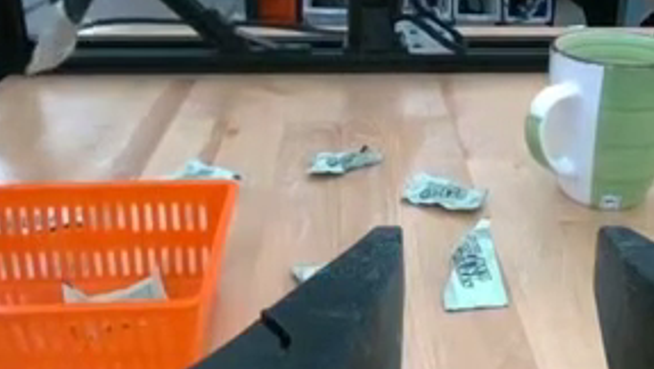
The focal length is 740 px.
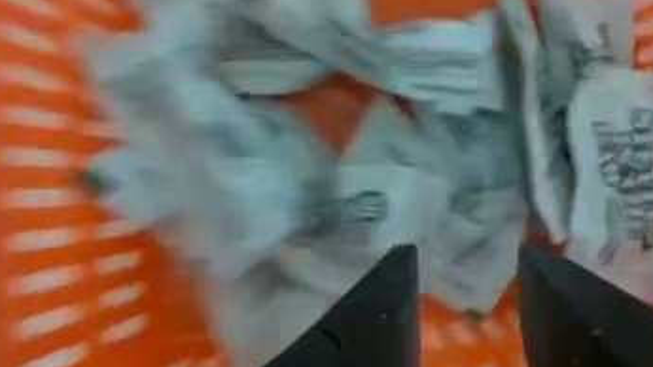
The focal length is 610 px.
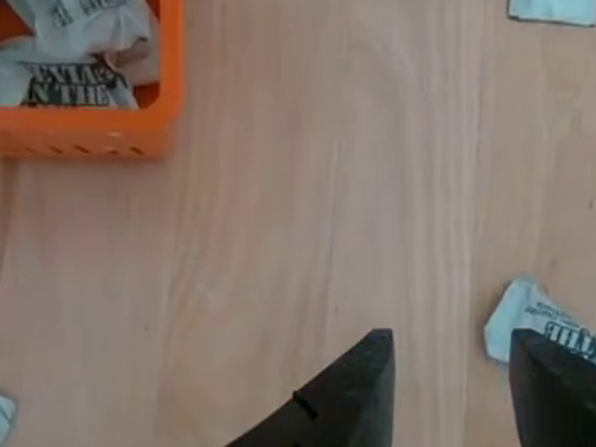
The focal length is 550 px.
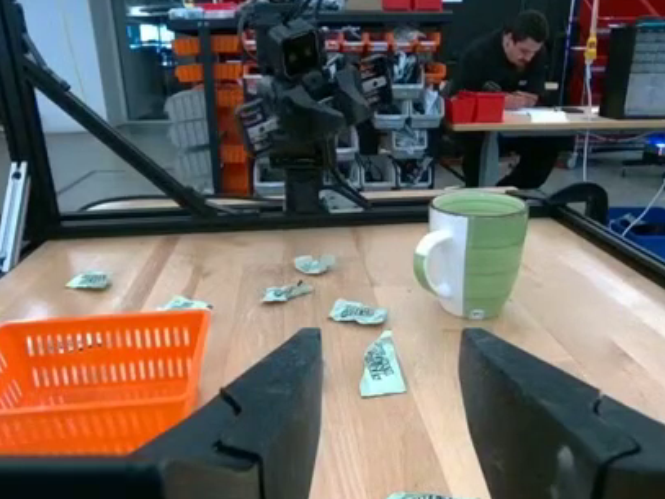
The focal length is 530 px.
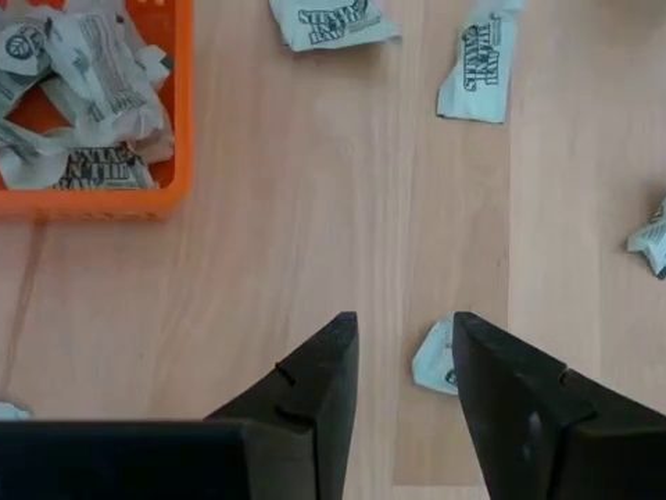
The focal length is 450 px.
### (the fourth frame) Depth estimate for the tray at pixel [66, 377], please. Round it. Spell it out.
thirty-nine centimetres

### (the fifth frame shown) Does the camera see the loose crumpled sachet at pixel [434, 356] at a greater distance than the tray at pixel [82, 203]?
yes

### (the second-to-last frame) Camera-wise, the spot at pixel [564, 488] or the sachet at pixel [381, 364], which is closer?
the spot at pixel [564, 488]

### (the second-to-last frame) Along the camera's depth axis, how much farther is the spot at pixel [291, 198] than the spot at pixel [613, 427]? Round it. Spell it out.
sixty-nine centimetres

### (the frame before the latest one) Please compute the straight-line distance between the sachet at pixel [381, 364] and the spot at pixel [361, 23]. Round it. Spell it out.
two hundred centimetres

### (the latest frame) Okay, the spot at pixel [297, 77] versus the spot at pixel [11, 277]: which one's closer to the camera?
the spot at pixel [11, 277]

